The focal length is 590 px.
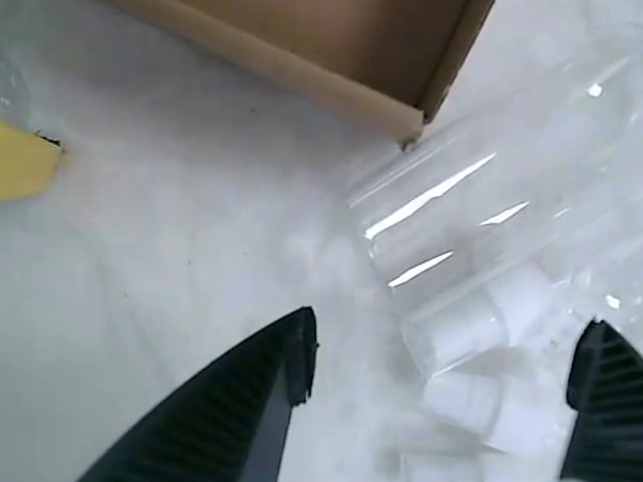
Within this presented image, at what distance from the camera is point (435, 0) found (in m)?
0.173

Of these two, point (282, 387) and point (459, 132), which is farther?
point (459, 132)

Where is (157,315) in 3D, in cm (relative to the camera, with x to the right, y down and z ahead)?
(-5.2, 2.4, 19.3)

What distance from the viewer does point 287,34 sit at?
0.178 metres

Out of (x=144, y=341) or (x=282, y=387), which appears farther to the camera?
(x=144, y=341)

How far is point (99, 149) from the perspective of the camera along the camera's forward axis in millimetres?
188

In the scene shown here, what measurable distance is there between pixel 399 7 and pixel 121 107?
89 millimetres

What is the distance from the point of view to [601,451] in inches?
3.41

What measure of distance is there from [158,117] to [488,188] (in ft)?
0.340

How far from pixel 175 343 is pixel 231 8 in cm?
10.5

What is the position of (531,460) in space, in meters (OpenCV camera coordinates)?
(0.067, 0.070, 0.186)

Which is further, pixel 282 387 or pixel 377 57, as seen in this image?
pixel 377 57

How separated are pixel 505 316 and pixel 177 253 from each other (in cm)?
10.2

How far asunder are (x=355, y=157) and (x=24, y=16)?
0.109m

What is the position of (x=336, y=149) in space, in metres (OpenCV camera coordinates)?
(0.005, -0.028, 0.183)

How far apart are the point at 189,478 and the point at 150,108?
5.09 inches

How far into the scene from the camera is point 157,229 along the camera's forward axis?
7.47 inches

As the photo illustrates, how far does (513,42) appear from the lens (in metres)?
0.175

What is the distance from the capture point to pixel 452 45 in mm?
163

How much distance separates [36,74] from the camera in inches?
7.39

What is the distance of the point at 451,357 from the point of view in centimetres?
17.5
